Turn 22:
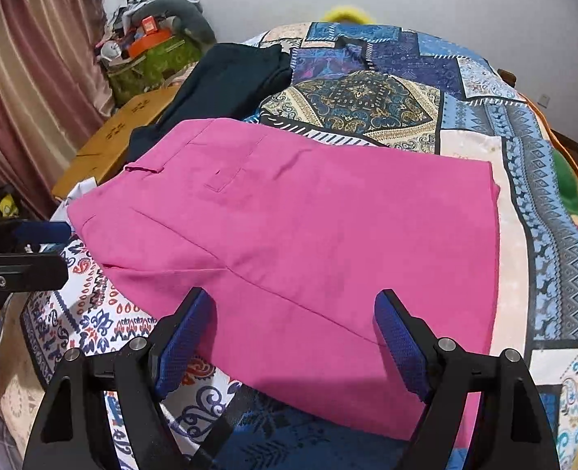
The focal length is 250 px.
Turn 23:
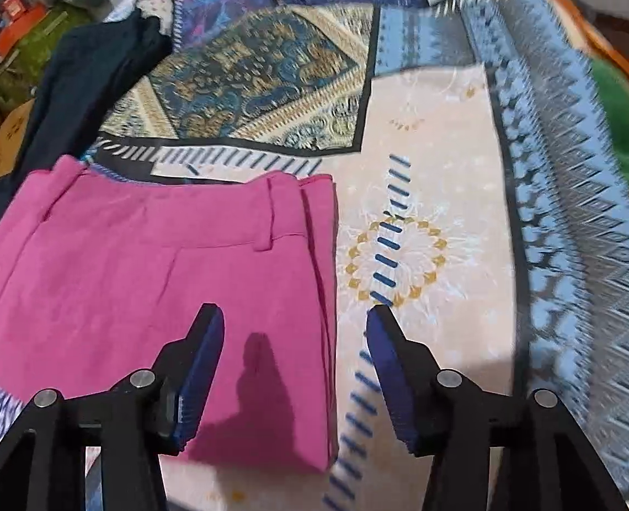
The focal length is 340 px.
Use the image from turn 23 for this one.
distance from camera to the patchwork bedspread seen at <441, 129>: 8 inches
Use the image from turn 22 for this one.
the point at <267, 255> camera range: 6 inches
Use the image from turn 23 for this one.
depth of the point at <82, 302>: 6 inches
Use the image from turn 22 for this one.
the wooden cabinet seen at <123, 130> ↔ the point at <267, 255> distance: 30 inches
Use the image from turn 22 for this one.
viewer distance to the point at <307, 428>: 3 inches
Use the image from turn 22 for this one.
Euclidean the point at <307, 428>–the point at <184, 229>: 5 inches
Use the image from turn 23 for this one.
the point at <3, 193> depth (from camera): 12 inches
